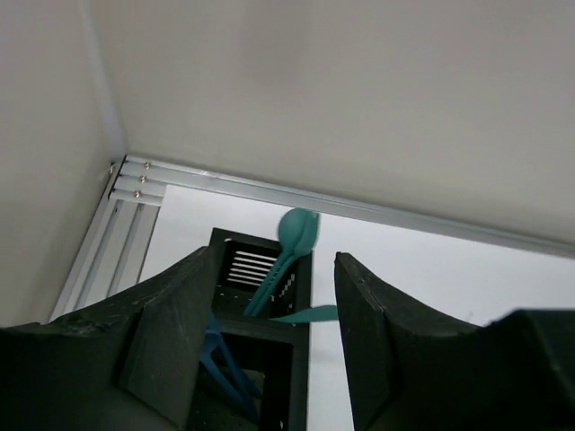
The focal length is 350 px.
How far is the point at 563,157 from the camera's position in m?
0.540

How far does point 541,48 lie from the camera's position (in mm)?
405

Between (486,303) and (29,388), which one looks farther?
(486,303)

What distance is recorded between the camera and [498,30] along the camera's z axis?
1.284 feet

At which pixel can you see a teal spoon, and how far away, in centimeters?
(296, 232), 34.5 centimeters

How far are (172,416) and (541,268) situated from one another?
753 mm

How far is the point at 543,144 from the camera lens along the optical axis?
0.520 metres

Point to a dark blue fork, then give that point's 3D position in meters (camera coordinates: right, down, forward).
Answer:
(216,372), at (-0.057, 0.122, 0.279)

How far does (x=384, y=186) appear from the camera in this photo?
24.01 inches

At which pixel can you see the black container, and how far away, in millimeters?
[305, 297], 336 millimeters

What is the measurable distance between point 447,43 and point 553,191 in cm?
37.3

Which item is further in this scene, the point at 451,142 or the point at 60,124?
the point at 451,142

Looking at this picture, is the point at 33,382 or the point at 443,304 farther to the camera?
the point at 443,304

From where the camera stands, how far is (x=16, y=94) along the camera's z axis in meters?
0.284

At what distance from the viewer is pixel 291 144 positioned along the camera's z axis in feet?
1.780

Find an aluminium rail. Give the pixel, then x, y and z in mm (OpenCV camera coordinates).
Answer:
(269,193), at (-31, -42, 587)

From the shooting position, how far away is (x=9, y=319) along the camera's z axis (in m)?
0.330

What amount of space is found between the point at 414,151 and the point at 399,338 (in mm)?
526

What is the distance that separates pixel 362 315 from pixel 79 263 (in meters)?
0.451

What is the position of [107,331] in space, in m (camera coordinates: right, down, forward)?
(-0.033, 0.021, 0.064)

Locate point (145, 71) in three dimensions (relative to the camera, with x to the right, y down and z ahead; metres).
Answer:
(-0.184, -0.190, 0.452)
